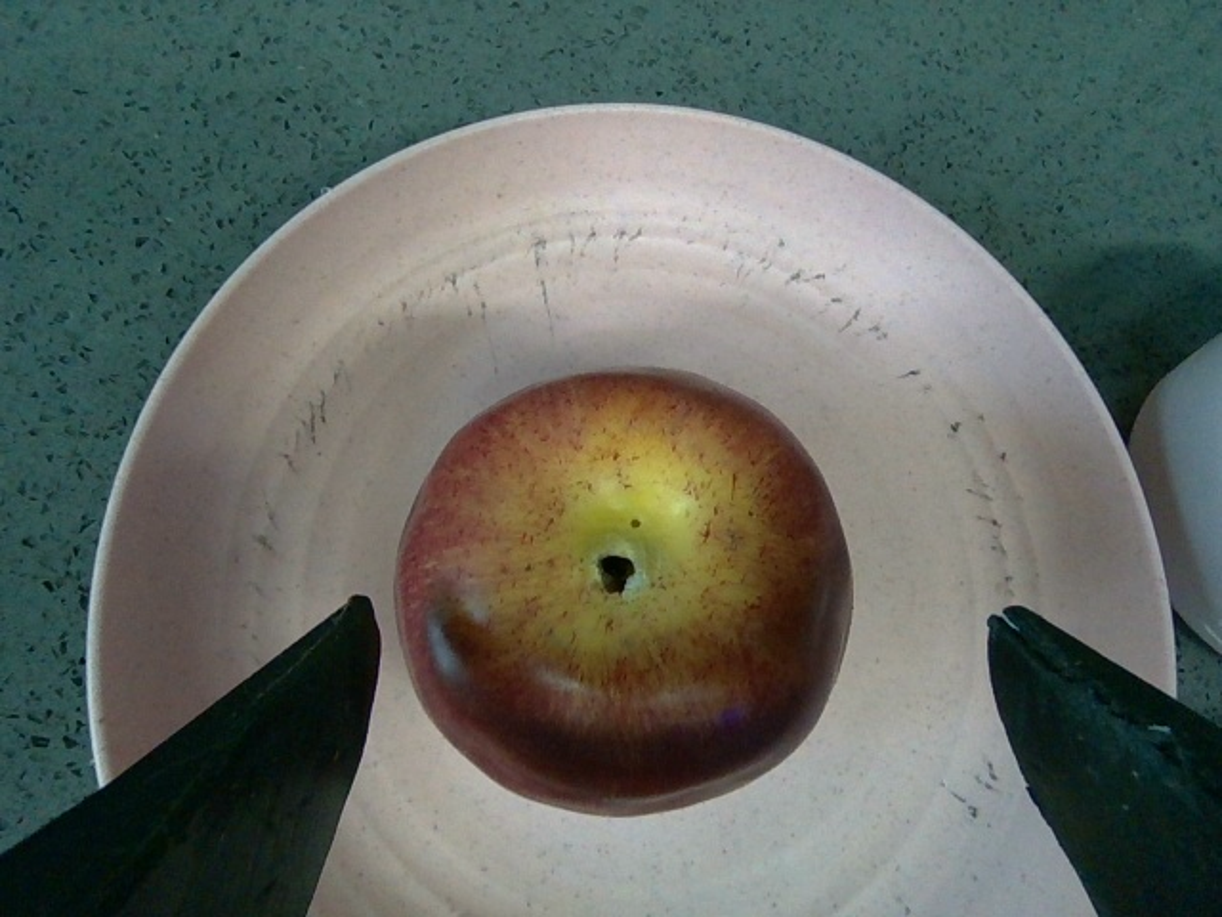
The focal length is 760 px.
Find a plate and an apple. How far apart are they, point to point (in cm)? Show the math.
Plate: at (524, 249), depth ≈ 19.2 cm
Apple: at (625, 581), depth ≈ 10.9 cm
Offset across the image ≈ 7.5 cm
Depth offset = 19.2 - 10.9 = 8.3 cm
Straight-line distance = √(offset across the image² + depth offset²) = √(7.5² + 8.3²) = 11.2 cm
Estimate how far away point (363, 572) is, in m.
0.17
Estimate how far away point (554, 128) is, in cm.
18.4
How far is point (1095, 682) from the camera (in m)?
0.08
